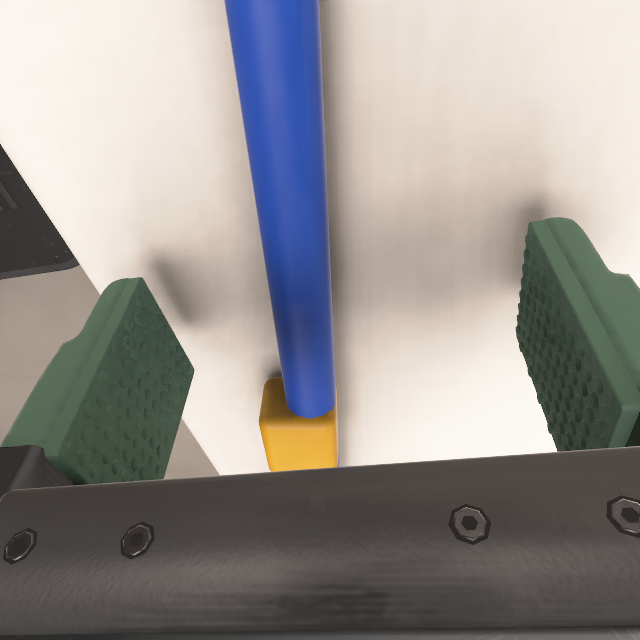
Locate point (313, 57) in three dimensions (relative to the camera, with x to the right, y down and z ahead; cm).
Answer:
(-0.1, -4.8, 9.0)

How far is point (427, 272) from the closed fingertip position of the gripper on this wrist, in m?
0.030

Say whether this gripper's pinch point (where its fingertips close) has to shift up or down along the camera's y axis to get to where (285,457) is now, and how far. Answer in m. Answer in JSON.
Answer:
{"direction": "down", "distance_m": 0.052}

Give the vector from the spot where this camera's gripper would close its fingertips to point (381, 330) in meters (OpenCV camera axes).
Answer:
(0.016, 0.007, 0.027)

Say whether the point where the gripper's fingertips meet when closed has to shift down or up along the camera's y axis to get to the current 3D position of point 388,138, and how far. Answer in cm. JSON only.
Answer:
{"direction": "up", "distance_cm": 3.9}

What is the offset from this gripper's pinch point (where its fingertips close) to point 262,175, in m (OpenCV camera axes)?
(-0.017, -0.027, -0.028)

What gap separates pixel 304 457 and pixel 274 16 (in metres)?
0.133

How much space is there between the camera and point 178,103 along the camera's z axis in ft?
0.361

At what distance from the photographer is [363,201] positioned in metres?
0.126

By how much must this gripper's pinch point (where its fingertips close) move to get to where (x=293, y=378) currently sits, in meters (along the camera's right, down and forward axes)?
(-0.012, 0.021, 0.016)

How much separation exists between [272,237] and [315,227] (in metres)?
0.010

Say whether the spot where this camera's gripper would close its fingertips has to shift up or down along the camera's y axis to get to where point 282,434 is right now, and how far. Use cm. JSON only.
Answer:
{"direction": "down", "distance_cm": 4.2}

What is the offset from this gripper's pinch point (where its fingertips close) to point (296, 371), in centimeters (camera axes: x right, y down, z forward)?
(-1.1, 1.9, 1.3)

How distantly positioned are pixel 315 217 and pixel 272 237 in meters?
0.011

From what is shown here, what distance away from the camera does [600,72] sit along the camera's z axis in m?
0.103

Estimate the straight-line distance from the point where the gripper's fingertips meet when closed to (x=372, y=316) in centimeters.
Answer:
2.6

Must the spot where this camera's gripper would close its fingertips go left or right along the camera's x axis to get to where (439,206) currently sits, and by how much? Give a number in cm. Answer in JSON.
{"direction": "right", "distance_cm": 2.7}

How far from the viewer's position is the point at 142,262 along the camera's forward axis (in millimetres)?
142

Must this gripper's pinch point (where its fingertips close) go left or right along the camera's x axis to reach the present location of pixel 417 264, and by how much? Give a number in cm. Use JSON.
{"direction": "right", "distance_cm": 2.3}

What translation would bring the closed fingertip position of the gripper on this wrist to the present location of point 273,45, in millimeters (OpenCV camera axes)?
(-12, -44, -46)
